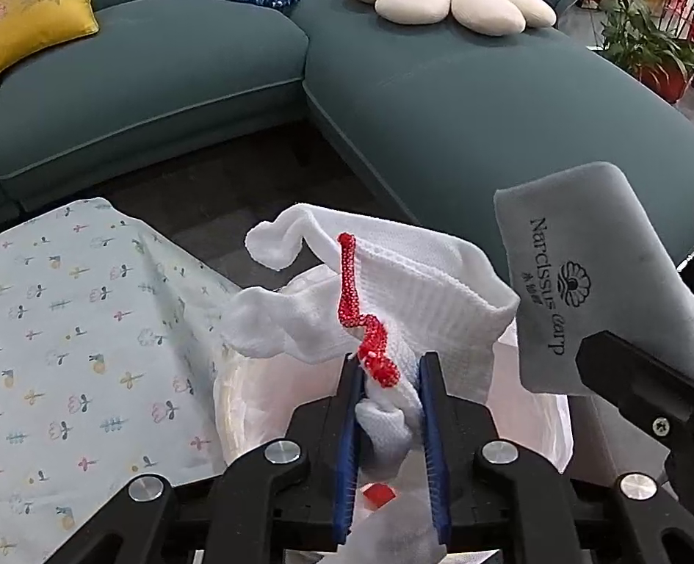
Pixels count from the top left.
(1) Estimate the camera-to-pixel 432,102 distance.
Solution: 667 mm
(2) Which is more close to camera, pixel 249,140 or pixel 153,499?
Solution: pixel 153,499
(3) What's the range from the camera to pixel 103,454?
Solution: 293 mm
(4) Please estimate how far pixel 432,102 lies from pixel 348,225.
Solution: 606 mm
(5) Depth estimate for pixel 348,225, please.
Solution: 139 mm
